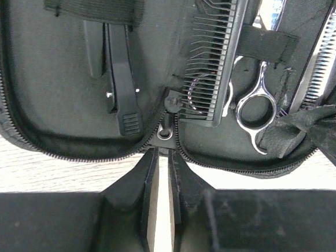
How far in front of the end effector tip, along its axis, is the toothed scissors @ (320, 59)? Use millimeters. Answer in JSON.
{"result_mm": 33}
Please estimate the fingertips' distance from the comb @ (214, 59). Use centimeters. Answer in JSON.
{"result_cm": 6.2}
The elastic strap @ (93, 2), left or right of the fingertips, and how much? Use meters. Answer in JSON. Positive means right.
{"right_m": -0.030}
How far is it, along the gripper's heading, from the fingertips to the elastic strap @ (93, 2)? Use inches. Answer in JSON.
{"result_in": 1.3}
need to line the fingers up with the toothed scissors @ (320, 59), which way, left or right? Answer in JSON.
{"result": "right"}
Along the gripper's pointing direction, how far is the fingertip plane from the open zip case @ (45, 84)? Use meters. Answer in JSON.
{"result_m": 0.031}
